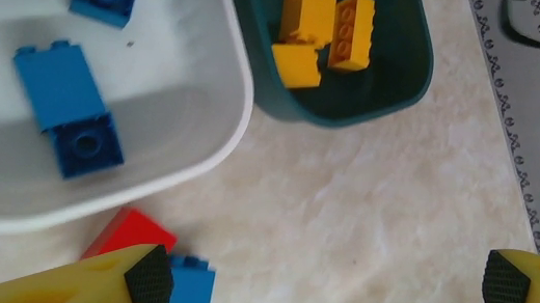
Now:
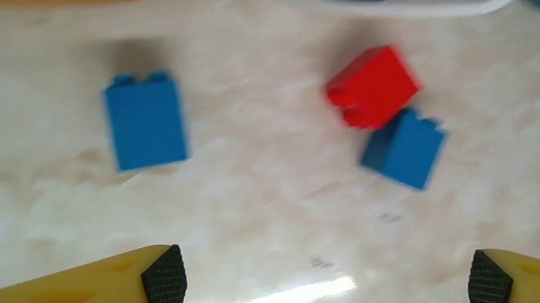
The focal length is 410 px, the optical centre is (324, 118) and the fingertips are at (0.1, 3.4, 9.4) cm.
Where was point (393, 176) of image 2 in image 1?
out of view
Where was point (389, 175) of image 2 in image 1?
out of view
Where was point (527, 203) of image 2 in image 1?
[329, 287]
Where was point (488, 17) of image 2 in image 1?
[248, 135]
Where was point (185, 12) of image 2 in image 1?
out of view
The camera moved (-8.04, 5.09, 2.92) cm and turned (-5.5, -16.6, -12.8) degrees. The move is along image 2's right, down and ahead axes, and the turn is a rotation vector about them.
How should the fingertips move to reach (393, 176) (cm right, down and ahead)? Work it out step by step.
In image 1: out of view, so can't triangulate
Estimated depth: about 23.0 cm
Right of the camera = (x - centre x) * depth / focal length = (393 - 324) * 23.0 / 410 = 3.9 cm
Down from the camera = (y - centre y) * depth / focal length = (176 - 118) * 23.0 / 410 = 3.3 cm
From the fingertips = (right, down, depth) - fingertips = (3.9, 3.3, 23.0) - (0.1, 3.4, 9.4) = (3.8, -0.1, 13.6) cm
If I closed now, would that point be between the fingertips? no
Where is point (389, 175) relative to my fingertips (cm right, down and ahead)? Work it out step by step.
In image 1: out of view, so can't triangulate
Estimated depth: about 23.0 cm
Right of the camera = (x - centre x) * depth / focal length = (389 - 324) * 23.0 / 410 = 3.6 cm
Down from the camera = (y - centre y) * depth / focal length = (175 - 118) * 23.0 / 410 = 3.2 cm
From the fingertips = (right, down, depth) - fingertips = (3.6, 3.2, 23.0) - (0.1, 3.4, 9.4) = (3.5, -0.2, 13.6) cm
If I closed now, would that point be between the fingertips? no
